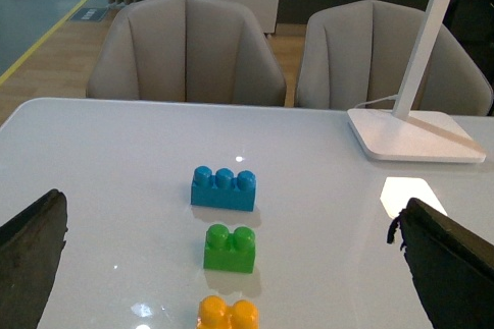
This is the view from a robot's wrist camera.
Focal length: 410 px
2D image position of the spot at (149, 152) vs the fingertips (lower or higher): higher
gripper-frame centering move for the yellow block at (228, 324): 2.6 centimetres to the right and 30.9 centimetres down
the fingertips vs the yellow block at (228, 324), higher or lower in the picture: higher
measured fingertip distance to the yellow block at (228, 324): 35.4 centimetres
